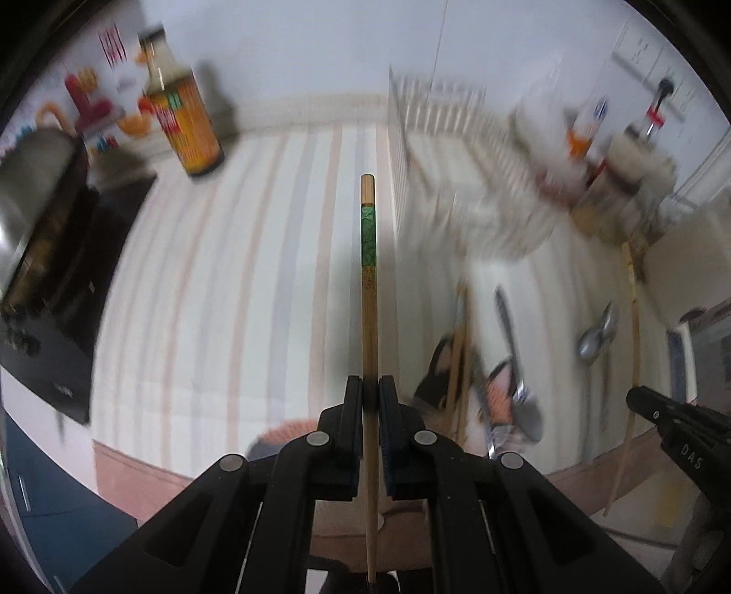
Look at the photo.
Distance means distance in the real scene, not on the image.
spatial distance pixel (x=239, y=257) to pixel (x=385, y=431) ... 27 centimetres.
sensor-to-pixel (x=454, y=316) distance ... 27 centimetres.
est. distance pixel (x=373, y=85) to pixel (x=454, y=316) ... 34 centimetres.
